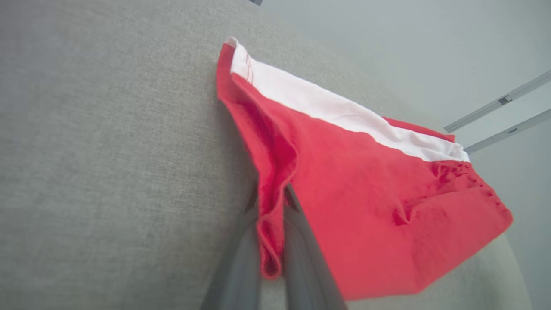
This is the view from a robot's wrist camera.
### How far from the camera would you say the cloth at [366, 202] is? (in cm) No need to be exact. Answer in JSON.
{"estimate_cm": 15}

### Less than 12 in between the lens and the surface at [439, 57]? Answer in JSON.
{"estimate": false}

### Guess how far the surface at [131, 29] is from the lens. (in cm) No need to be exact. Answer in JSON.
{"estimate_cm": 14}

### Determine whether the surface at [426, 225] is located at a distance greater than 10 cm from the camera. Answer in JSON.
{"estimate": true}

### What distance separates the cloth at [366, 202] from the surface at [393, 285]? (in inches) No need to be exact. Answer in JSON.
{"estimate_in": 2}

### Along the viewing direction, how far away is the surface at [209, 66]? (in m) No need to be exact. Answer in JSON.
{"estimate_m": 0.16}

